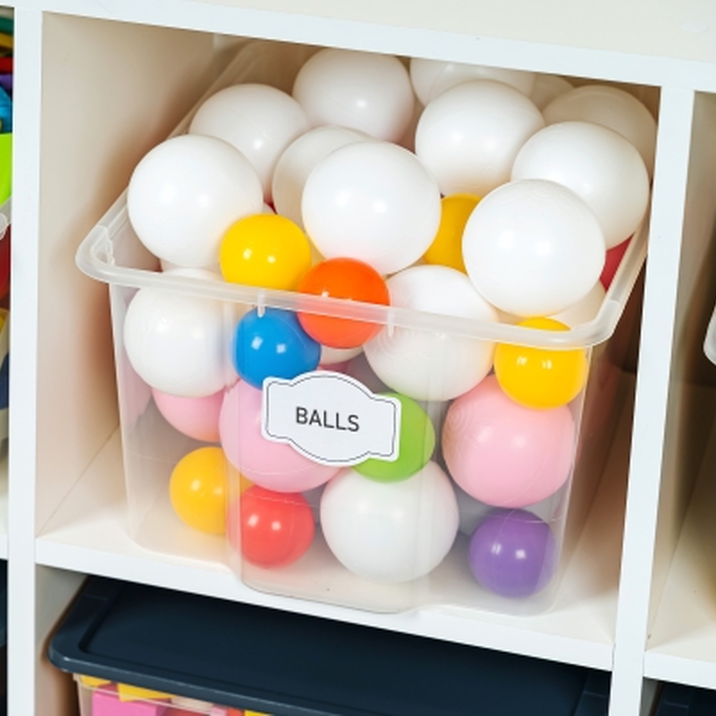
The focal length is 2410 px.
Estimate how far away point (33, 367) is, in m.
1.307
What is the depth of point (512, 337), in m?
1.190
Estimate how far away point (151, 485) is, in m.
1.343
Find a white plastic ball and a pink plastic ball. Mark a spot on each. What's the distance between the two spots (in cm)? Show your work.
White plastic ball: at (534, 247), depth ≈ 120.2 cm
Pink plastic ball: at (507, 448), depth ≈ 124.1 cm
Difference in the image plane ≈ 10.2 cm
Depth difference = 124.1 - 120.2 = 3.9 cm
Distance = sqrt(difference in the image plane^2 + depth difference^2) = sqrt(10.2^2 + 3.9^2) = 10.9 cm
